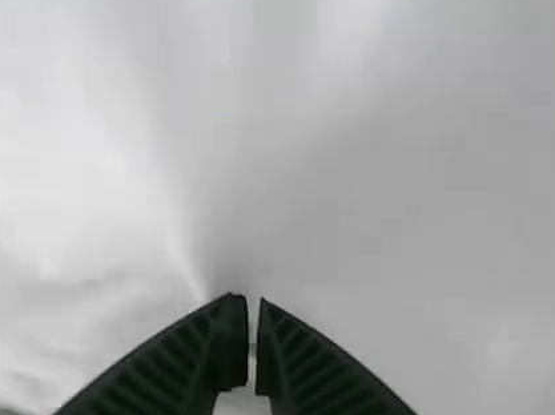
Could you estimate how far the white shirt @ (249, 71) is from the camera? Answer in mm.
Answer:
131
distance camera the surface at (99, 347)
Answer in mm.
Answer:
143
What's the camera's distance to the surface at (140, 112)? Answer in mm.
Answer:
135
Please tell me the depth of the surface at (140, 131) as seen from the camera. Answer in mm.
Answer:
136
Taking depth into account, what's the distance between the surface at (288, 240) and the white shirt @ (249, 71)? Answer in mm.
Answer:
40
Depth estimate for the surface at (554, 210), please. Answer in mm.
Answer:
138
